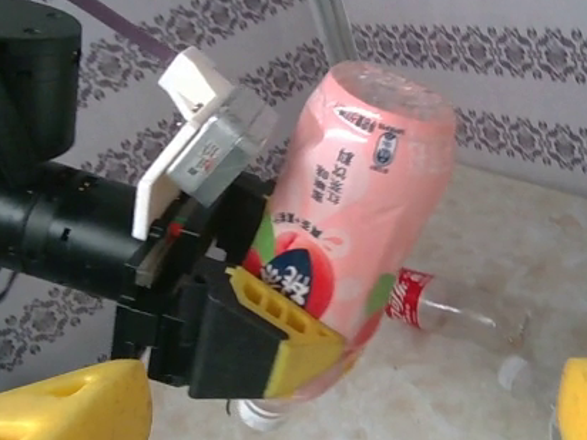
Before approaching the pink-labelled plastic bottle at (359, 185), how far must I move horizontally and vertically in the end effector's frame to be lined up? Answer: Go 4 mm right and 30 mm down.
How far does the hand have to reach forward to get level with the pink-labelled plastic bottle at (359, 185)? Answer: 134 mm along the approach axis.
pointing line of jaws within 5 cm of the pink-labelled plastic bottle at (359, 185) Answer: Yes.
